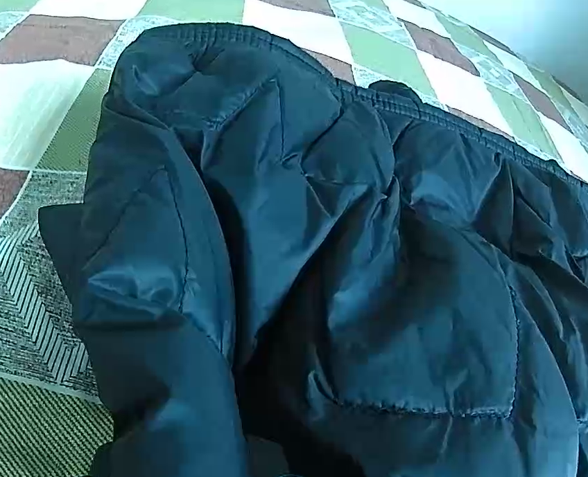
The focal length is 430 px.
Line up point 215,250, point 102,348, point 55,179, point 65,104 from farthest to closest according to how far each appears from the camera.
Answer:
1. point 65,104
2. point 55,179
3. point 215,250
4. point 102,348

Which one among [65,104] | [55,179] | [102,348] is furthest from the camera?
[65,104]

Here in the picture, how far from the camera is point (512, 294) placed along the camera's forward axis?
0.137 metres

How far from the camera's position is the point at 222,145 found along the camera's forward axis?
14.0 centimetres

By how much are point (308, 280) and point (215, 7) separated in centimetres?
35.2

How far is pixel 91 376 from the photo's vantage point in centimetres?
13.0

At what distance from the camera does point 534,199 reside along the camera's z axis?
20.5cm

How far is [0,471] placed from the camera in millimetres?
96

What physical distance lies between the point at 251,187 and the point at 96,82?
0.583ft

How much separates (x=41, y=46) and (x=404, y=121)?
0.261m

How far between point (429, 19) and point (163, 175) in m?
0.619

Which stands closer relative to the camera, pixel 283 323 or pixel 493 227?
pixel 283 323

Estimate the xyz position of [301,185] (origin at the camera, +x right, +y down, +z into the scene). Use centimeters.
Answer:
(0.3, -1.8, 14.4)

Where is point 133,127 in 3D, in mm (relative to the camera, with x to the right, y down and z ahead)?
(-51, -38, 132)

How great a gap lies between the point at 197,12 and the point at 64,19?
0.399 ft

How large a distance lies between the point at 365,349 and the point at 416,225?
0.192ft

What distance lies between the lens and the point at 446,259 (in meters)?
0.139

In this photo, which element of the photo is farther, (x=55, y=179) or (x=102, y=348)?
(x=55, y=179)

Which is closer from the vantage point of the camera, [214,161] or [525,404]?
[525,404]

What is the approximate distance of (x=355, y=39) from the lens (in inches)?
16.26

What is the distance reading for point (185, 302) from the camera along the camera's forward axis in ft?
0.335

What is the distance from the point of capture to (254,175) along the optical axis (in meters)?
0.135

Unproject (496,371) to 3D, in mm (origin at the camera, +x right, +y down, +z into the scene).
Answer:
(62, 36, 113)
